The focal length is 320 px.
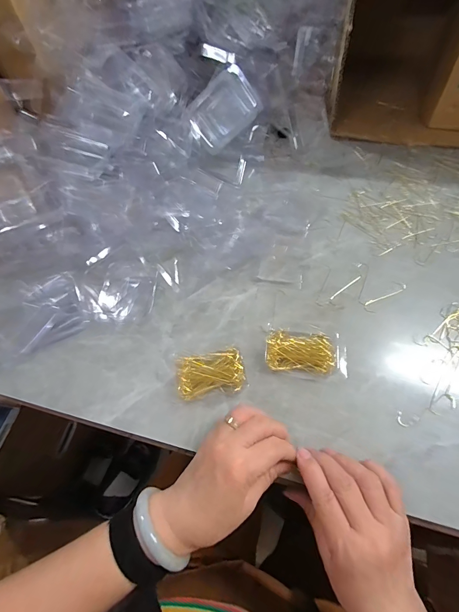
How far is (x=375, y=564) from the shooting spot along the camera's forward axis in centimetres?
23.8

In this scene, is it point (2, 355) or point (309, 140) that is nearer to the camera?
point (2, 355)

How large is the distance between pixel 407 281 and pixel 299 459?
0.266 m

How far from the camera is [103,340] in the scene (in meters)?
0.396

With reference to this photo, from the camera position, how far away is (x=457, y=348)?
361 millimetres

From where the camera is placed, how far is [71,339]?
39.4 centimetres

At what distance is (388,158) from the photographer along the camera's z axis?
1.740 feet

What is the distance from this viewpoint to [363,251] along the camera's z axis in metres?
0.443

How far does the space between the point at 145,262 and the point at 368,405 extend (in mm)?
324

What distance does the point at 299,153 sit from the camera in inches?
21.93

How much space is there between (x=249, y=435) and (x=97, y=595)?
0.166 m

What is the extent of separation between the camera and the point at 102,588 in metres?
0.250

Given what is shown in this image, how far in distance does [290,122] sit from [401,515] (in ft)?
1.856

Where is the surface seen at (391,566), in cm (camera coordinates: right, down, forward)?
(12.3, 19.8, 24.5)

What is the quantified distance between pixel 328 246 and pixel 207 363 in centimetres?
24.2

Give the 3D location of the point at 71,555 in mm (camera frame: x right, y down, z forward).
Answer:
(-129, 204, 262)

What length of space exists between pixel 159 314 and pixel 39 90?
1.154ft

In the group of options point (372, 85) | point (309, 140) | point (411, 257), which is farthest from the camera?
point (372, 85)

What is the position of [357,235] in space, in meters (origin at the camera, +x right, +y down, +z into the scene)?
(0.182, -0.100, 0.457)

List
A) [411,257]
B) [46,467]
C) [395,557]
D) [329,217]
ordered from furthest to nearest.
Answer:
[46,467], [329,217], [411,257], [395,557]

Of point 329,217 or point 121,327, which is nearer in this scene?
point 121,327

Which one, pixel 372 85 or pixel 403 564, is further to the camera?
pixel 372 85

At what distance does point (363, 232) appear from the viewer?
1.511 ft
